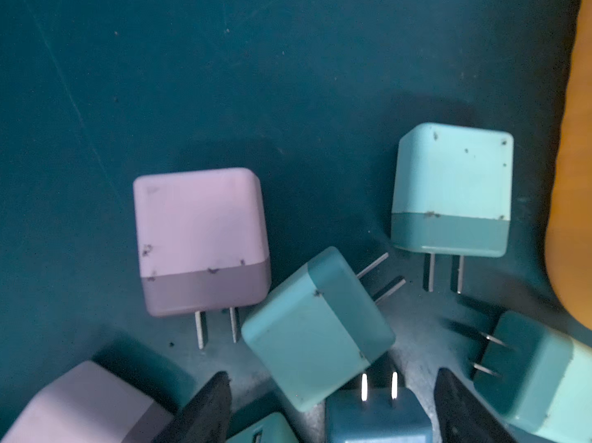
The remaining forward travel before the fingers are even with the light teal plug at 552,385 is 7 mm.
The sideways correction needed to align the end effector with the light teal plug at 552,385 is 88 mm right.
